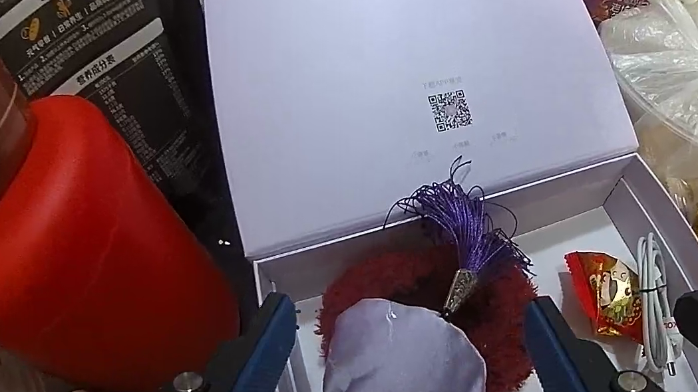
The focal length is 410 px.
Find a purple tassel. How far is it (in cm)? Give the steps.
Pixel: (460, 218)
Edge pixels: (428, 184), (482, 278)
Span in the image = √((482 − 428)² + (278 − 184)²) = 108 px
Actual span ≈ 4.5 cm
Depth = focal length × actual span / span in the image = 410 × 4.5 / 108 = 17.1 cm
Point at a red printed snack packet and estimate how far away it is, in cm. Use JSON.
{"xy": [605, 284], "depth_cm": 19.5}
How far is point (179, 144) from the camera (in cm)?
20.9
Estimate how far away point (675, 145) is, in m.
0.199
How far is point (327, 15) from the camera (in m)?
0.195
